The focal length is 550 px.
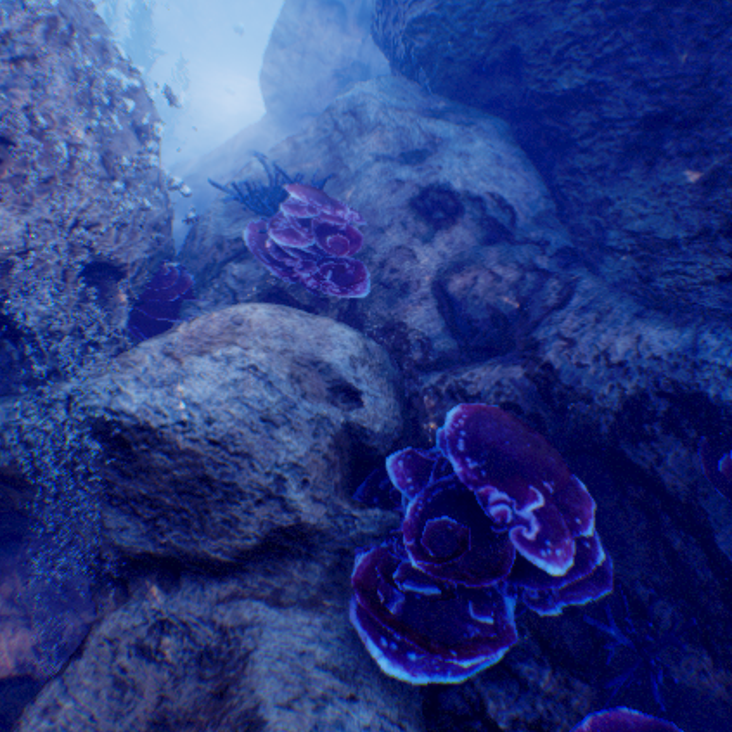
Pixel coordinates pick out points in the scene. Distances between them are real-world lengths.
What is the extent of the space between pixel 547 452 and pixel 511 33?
418cm

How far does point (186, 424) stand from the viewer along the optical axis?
328 cm

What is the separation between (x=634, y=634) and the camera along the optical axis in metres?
3.43

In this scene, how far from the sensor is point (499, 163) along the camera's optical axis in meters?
5.65

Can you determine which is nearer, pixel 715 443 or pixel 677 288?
pixel 715 443

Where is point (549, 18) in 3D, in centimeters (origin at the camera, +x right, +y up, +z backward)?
(174, 329, -479)

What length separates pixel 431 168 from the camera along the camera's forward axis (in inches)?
228

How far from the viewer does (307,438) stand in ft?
11.6

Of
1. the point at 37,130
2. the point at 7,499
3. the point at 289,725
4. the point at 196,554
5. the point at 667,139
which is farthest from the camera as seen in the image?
the point at 667,139

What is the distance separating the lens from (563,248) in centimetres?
509

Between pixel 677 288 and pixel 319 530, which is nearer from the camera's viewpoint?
pixel 319 530

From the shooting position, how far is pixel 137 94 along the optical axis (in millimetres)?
5123

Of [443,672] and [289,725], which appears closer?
[289,725]

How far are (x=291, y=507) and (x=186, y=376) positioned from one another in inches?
39.5

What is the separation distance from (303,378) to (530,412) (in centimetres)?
175

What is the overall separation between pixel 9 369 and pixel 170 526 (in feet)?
6.19

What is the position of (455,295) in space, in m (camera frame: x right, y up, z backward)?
(0.84, 0.68, -5.07)

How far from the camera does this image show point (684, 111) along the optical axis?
410 cm

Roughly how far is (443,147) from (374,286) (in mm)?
2035

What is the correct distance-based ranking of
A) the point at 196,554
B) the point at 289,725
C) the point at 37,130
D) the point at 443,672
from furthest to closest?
the point at 37,130 > the point at 196,554 > the point at 443,672 > the point at 289,725

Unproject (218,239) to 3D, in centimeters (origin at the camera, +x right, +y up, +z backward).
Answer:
(-150, 132, -562)

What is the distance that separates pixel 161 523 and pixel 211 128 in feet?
73.0

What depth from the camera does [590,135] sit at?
487 cm
